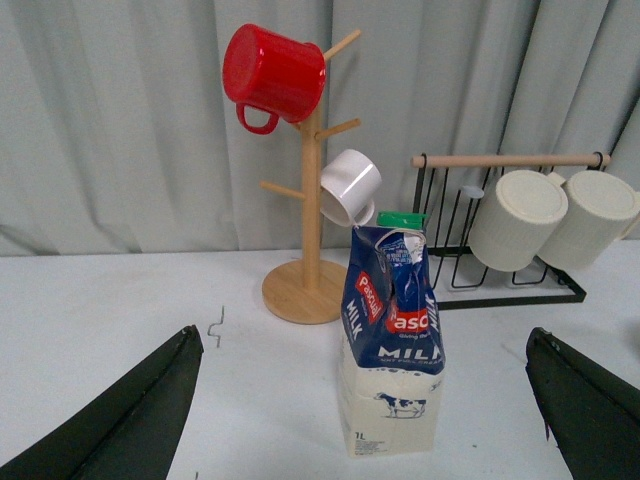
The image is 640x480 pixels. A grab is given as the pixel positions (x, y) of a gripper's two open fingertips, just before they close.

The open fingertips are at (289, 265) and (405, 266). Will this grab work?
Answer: No

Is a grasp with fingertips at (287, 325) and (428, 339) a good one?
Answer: No

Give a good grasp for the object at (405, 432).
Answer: [[339, 278], [461, 283]]

